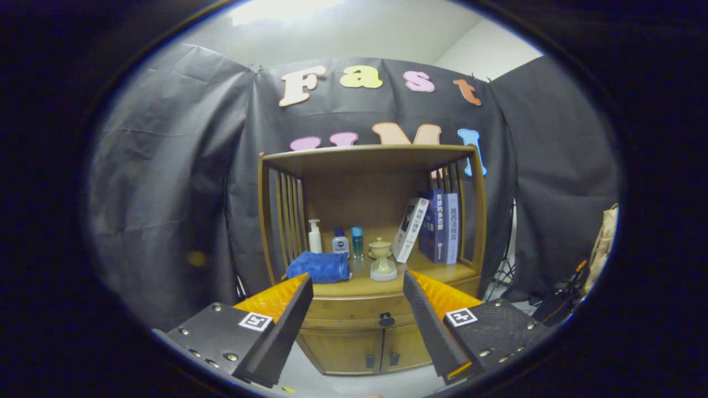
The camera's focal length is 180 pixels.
Operator: camera to pixel (354, 279) distance pls
Robot: approximately 471 mm
Operator: camera to pixel (511, 206) distance pls
Robot: approximately 823 mm
Operator: camera to the cabinet at (354, 310) distance pls
Robot: approximately 372 mm
Operator: camera to pixel (272, 194) distance pls
Robot: approximately 687 mm
Operator: camera to pixel (238, 93) distance pls
Robot: approximately 615 mm
Operator: camera to pixel (477, 167) distance pls
Robot: approximately 399 mm
